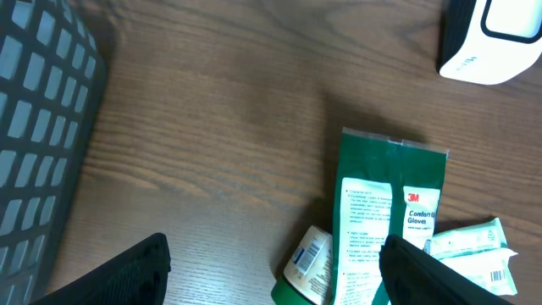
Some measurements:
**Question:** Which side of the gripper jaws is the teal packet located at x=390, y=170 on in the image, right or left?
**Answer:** Right.

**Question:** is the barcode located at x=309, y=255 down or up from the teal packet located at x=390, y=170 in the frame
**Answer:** Down.

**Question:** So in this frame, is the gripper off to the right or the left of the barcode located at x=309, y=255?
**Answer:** Left.

